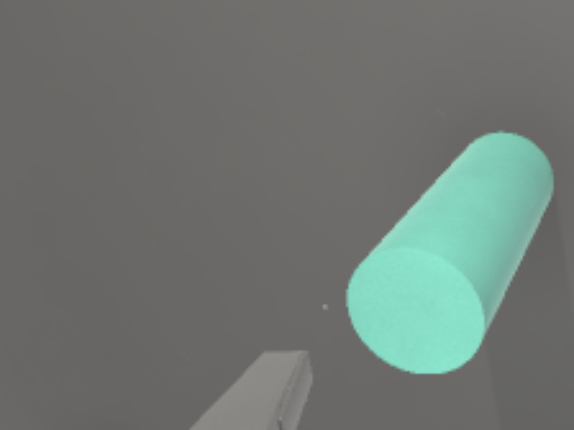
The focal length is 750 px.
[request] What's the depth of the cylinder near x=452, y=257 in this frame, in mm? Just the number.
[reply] 152
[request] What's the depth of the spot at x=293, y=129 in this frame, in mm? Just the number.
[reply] 259
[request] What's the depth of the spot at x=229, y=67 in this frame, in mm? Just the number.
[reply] 263
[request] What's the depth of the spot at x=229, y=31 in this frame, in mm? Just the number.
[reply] 257
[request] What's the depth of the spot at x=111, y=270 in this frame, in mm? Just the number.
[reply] 333
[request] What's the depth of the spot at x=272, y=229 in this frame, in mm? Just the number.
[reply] 280
